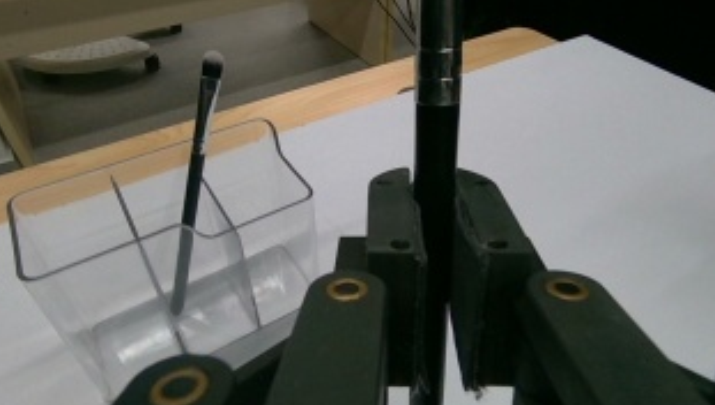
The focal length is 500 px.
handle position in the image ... x=435, y=148
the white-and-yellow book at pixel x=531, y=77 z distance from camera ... Not visible.
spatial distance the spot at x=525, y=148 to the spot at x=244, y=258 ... 11.0 inches.
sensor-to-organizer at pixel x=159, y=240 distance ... 8.6 inches.
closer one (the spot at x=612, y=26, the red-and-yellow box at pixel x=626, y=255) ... Not found.
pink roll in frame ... No.
